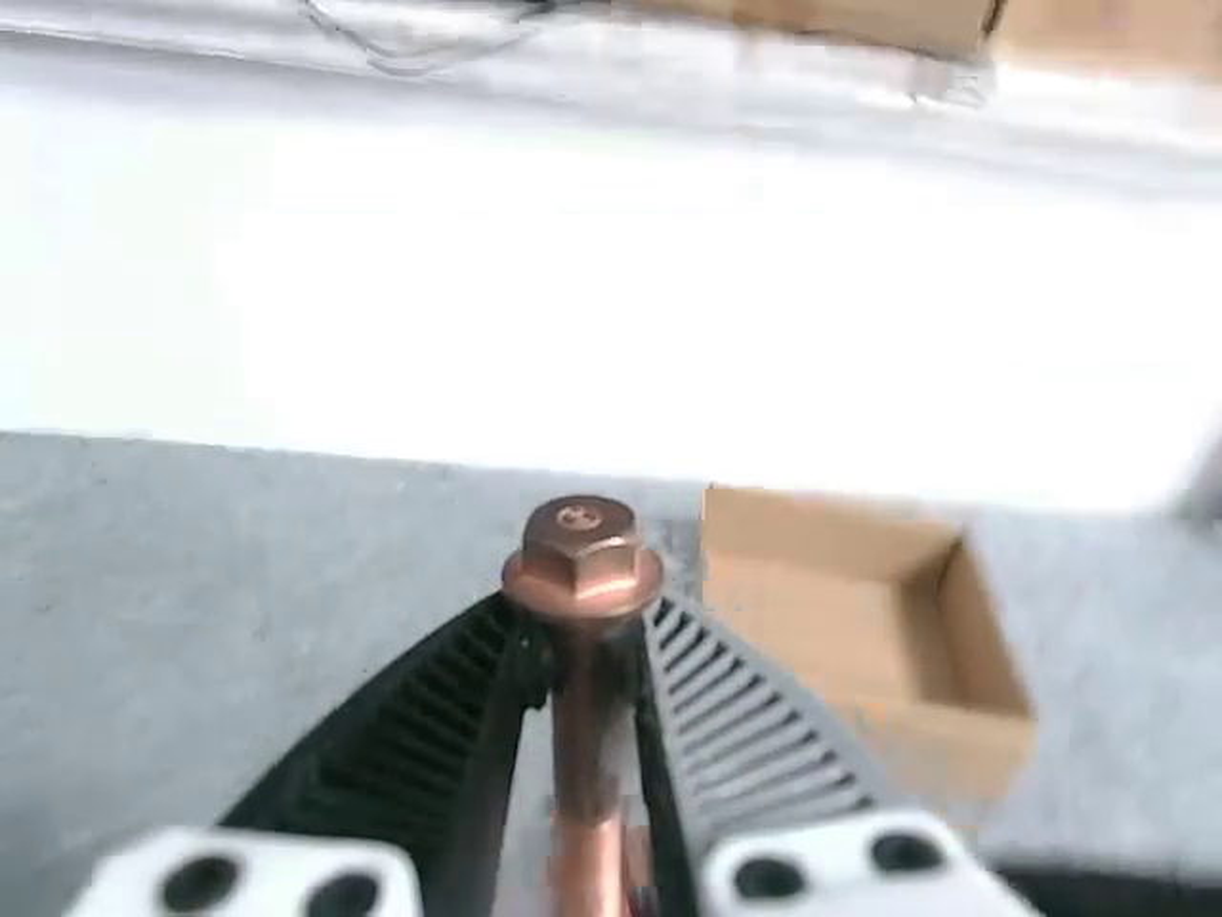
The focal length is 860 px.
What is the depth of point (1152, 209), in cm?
48.0
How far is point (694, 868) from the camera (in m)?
0.08
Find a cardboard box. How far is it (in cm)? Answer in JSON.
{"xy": [867, 600], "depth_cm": 50.8}
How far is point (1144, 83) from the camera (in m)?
0.43
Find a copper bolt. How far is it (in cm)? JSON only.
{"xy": [583, 572], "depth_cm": 11.3}
